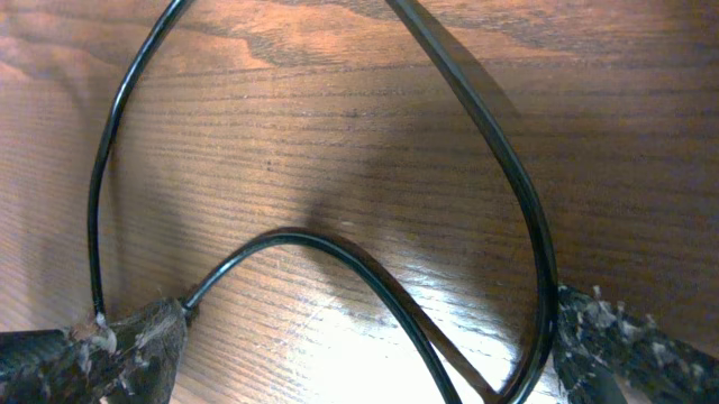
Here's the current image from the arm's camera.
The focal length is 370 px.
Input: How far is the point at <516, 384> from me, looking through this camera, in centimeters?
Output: Around 9.9 centimeters.
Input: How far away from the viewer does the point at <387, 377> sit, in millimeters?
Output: It's 117 millimeters away.
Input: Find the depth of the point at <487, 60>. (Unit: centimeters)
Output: I'd estimate 10.1 centimeters.
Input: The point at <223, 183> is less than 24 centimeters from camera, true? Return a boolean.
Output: true
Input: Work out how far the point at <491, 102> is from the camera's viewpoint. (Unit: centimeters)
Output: Roughly 10.1 centimeters.
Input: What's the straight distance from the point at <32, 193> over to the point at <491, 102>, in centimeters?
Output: Approximately 25.6 centimeters.
